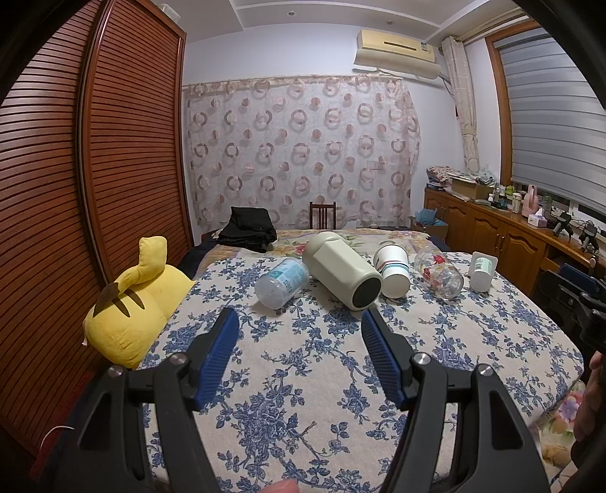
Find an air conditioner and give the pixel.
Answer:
(398,53)

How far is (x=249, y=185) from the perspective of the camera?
206.7cm

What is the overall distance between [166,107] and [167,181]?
1.343 feet

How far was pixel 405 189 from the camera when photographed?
2055mm

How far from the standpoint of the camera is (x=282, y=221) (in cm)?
220.2

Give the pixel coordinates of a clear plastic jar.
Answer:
(282, 283)

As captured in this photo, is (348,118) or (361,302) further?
(348,118)

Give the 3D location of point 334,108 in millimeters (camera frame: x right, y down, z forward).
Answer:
(302, -1308, 1815)

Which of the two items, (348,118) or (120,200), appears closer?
(120,200)

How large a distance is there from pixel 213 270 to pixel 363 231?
1227 millimetres

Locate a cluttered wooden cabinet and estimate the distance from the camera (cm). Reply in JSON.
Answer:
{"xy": [492, 224], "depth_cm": 118.3}

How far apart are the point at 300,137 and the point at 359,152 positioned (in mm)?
563

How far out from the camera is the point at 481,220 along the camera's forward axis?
51.36 inches

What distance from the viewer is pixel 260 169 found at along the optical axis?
79.51 inches

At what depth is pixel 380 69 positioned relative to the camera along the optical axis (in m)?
1.638

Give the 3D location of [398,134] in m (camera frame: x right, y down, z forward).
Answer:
(0.922, -1.119, 1.867)

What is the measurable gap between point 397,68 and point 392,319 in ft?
7.819

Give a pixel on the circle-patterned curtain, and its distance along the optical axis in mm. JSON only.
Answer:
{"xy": [299, 152], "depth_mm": 1975}

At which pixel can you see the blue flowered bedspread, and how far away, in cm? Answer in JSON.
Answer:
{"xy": [311, 379], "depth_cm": 22.7}

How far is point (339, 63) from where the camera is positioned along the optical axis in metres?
1.643

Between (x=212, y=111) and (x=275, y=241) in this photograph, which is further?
(x=212, y=111)

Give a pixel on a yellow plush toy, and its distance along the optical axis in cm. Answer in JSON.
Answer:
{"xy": [138, 303], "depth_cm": 50.2}

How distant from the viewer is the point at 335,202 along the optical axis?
2148mm
